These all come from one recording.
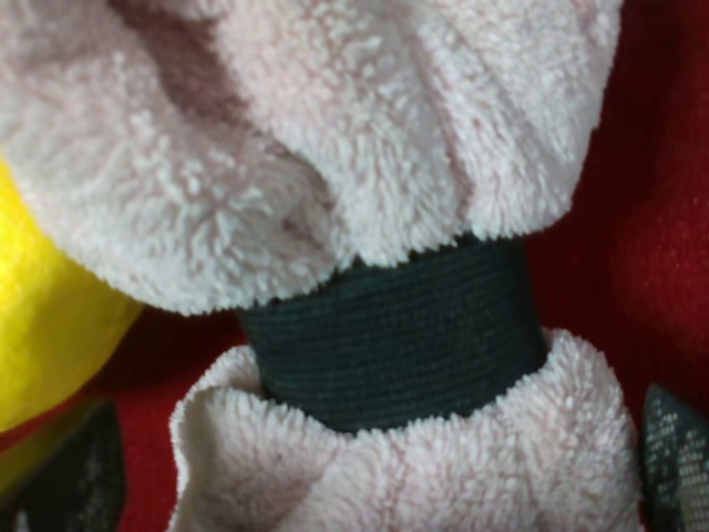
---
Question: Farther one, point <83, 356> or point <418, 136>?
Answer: Point <83, 356>.

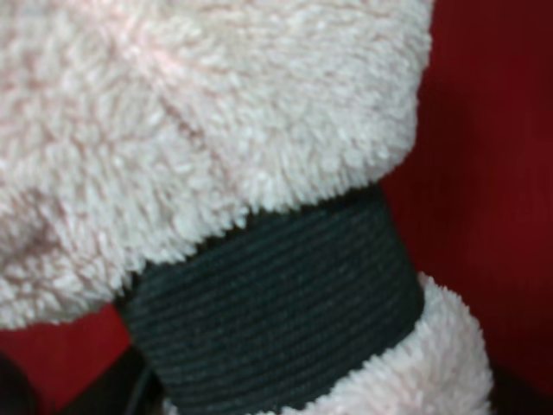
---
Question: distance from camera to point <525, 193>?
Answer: 251 millimetres.

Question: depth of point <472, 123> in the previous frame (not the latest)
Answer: 94 millimetres.

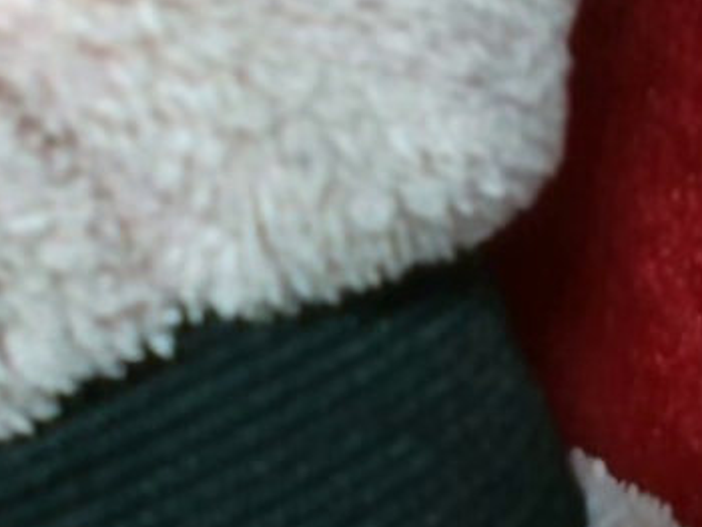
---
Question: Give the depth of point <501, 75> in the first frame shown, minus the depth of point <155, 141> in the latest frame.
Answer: 25 millimetres.

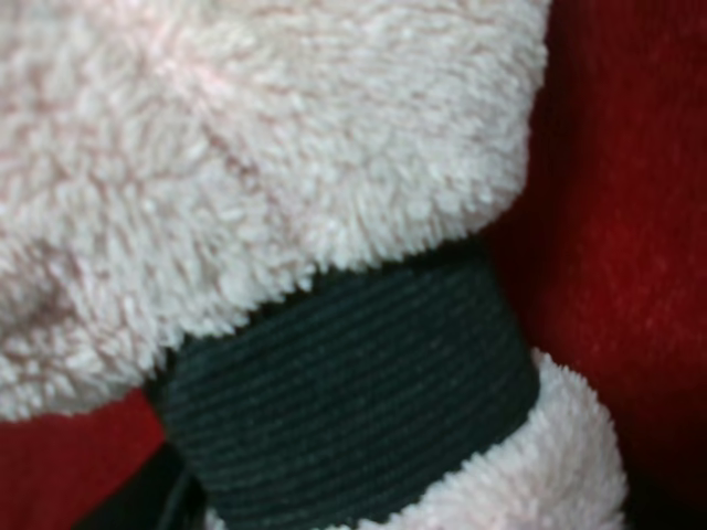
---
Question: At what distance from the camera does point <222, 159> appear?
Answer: 72 millimetres.

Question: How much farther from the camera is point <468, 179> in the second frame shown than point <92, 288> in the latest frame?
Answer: 179 millimetres.

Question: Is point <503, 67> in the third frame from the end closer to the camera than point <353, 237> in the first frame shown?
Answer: No.

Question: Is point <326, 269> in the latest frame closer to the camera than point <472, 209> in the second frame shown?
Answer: Yes.

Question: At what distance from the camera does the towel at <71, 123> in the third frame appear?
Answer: 71 millimetres.

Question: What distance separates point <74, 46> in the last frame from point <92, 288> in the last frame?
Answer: 24 millimetres.

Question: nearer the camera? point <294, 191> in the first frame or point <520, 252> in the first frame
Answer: Point <294, 191> in the first frame.

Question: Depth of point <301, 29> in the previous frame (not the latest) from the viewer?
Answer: 75 millimetres.

